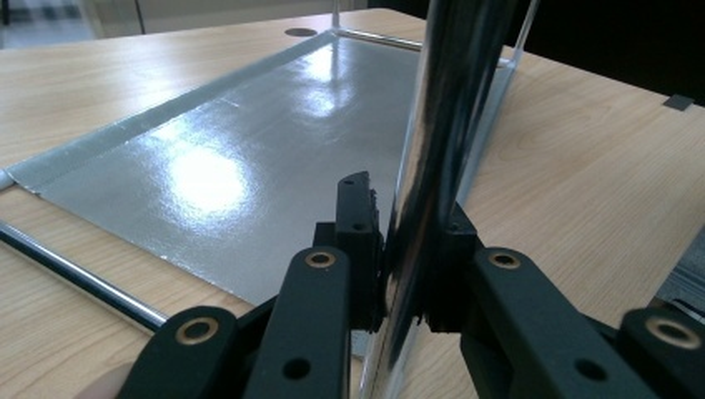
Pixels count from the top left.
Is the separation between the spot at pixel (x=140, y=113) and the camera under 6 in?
No.

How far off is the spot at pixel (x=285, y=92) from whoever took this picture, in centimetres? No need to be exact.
37 cm.

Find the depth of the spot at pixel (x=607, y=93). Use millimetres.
423 mm.

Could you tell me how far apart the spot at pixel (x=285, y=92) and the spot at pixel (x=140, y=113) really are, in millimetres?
133 mm.

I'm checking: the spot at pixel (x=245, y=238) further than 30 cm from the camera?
No.

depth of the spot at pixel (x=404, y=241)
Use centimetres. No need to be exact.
7 cm.

